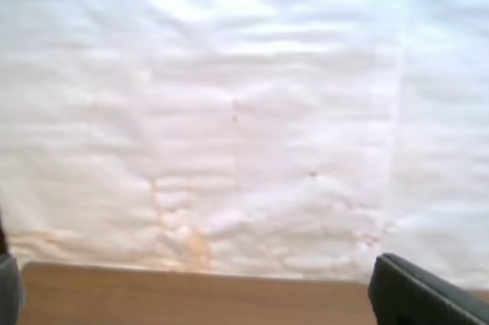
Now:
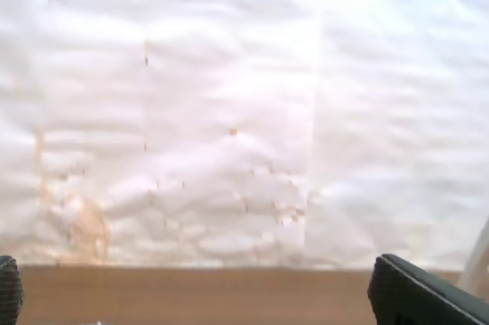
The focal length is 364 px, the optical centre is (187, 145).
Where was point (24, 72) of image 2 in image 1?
[137, 134]
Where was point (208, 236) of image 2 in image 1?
[291, 255]
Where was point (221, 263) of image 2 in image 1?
[303, 275]
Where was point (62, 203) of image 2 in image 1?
[173, 229]
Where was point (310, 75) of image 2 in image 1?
[389, 122]
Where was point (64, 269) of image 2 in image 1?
[178, 277]
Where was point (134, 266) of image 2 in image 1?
[231, 275]
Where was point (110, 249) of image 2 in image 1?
[212, 262]
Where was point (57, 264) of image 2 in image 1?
[172, 271]
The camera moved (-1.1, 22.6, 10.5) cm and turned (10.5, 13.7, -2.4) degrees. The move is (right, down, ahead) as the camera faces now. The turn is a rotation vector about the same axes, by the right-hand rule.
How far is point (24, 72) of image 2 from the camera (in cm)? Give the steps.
Same point in image 1: (137, 134)
Lens distortion: small
With the camera's turn undone = (137, 134) rotated by (-10.5, -13.7, 2.4) degrees = (41, 199)
Parallax in y = 199 - 72 = 127 px
Pixels from centre = 199 - 145 = 54 px
Depth = (focal length * move down - pixels from centre * move ahead) / parallax = (364 * 22.6 - 54 * 10.5) / 127 = (8226.4 - 567) / 127 = 7659.4 / 127 = 60.3 cm
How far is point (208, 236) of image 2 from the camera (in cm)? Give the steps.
Same point in image 1: (291, 255)
Lens distortion: small
With the camera's turn undone = (291, 255) rotated by (-10.5, -13.7, 2.4) degrees = (199, 330)
Parallax in y = 330 - 236 = 94 px
Pixels from centre = 330 - 145 = 185 px
Depth = (focal length * move down - pixels from centre * move ahead) / parallax = (364 * 22.6 - 185 * 10.5) / 94 = (8226.4 - 1942.5) / 94 = 6283.9 / 94 = 66.8 cm
